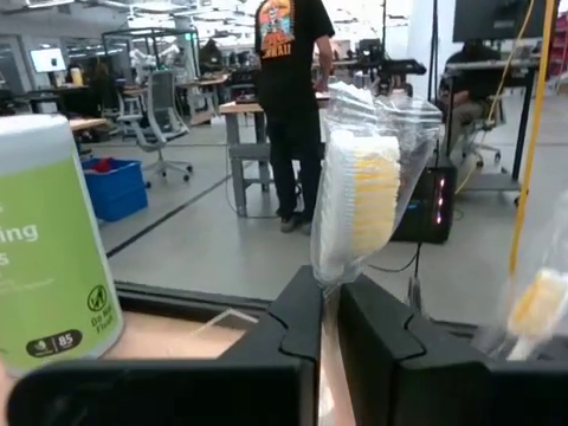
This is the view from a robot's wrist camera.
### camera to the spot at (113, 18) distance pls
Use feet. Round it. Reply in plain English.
The spot at (113, 18) lies at roughly 16 ft from the camera.

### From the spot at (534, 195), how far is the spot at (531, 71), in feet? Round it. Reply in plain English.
In the real scene, the spot at (534, 195) and the spot at (531, 71) are separated by 3 ft, point to point.

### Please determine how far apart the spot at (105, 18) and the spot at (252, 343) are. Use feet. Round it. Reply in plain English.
Taking depth into account, the spot at (105, 18) and the spot at (252, 343) are 19 ft apart.

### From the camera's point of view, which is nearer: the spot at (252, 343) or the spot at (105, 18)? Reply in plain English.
For the spot at (252, 343) versus the spot at (105, 18), closer to the camera is the spot at (252, 343).

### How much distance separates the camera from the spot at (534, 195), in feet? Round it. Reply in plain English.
The distance between the lens and the spot at (534, 195) is 9 ft.

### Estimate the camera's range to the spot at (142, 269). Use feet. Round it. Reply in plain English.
The distance from the camera to the spot at (142, 269) is 7 ft.

